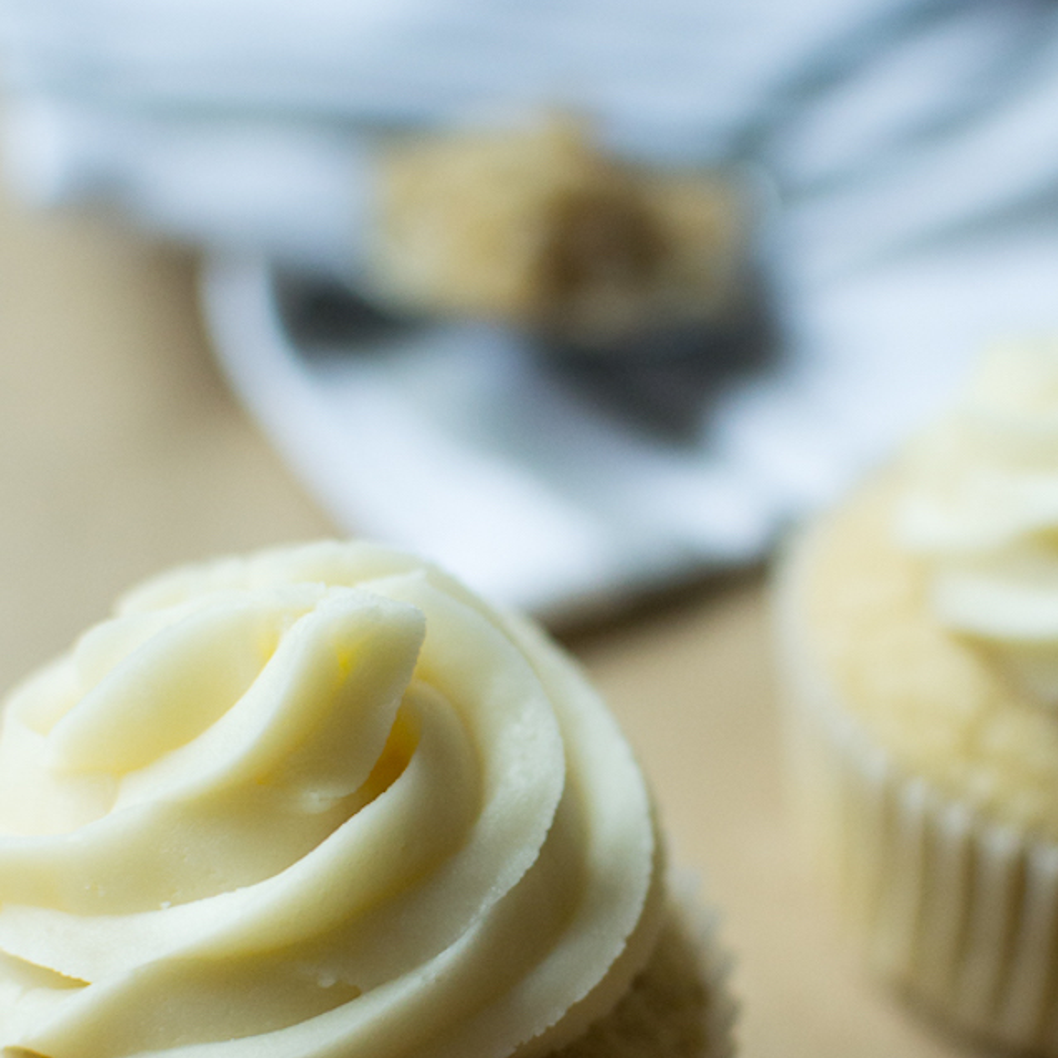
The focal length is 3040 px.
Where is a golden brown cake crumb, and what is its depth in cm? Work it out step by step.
Pixel: (552, 235)
Endpoints: (381, 211), (743, 258)
Size in the image = sqrt((743 - 381)^2 + (258 - 211)^2) = 365 px
Real size ≈ 4.3 cm
Depth = focal length * real size / size in the image = 3040 * 4.3 / 365 = 35.8 cm
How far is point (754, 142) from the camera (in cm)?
39.3
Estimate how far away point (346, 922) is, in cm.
23.3
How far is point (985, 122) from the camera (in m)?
0.381
